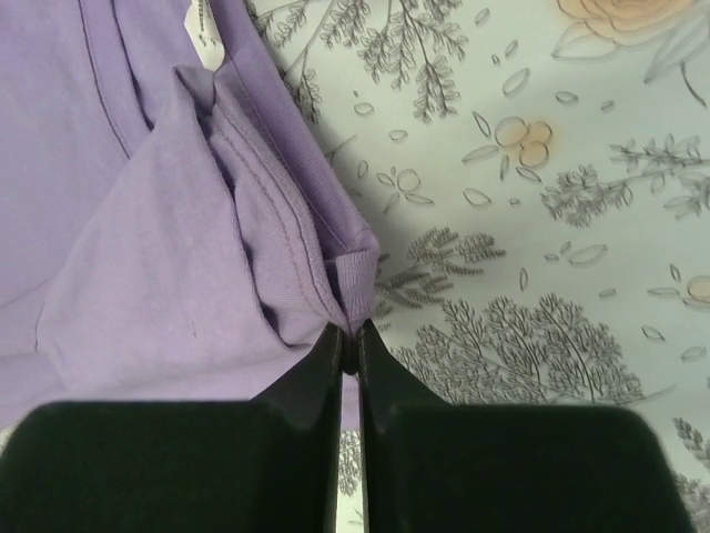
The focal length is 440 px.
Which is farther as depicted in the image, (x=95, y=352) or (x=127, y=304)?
(x=95, y=352)

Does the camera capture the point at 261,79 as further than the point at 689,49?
Yes

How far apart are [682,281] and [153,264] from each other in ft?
0.660

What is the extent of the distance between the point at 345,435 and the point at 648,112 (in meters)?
0.172

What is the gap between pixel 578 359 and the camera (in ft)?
0.485

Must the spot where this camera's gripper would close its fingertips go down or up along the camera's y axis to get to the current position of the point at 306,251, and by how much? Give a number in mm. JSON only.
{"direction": "up", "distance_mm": 26}

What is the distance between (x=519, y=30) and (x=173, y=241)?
0.151 metres

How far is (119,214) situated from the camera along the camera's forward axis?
7.79 inches

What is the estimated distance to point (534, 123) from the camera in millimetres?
130

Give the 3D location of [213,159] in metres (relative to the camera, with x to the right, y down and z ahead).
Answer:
(-0.054, -0.042, 0.164)

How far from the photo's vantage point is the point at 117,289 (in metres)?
0.215

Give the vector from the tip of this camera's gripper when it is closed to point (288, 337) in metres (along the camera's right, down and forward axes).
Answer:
(-0.025, 0.007, 0.024)

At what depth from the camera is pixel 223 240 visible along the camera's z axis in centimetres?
17.4

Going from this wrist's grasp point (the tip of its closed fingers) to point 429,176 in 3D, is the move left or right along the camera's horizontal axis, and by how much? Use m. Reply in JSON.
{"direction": "right", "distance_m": 0.027}

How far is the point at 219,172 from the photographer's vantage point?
16.4 centimetres

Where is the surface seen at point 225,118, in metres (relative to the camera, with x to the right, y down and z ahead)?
(-0.047, -0.056, 0.158)

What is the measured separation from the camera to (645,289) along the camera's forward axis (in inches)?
5.21

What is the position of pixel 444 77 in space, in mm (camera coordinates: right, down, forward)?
(28, -61, 136)

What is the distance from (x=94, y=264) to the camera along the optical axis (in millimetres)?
217

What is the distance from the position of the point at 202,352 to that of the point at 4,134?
0.163 metres

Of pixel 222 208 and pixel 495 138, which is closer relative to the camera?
pixel 495 138

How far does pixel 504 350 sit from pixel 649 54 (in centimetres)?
9.9

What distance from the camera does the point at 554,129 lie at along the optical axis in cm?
12.8

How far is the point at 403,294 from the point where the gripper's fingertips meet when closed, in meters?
0.029

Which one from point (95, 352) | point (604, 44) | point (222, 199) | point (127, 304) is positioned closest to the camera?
point (604, 44)

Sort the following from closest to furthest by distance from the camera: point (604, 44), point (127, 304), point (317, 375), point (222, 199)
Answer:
point (317, 375) → point (604, 44) → point (222, 199) → point (127, 304)

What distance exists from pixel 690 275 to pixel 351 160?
11.3cm
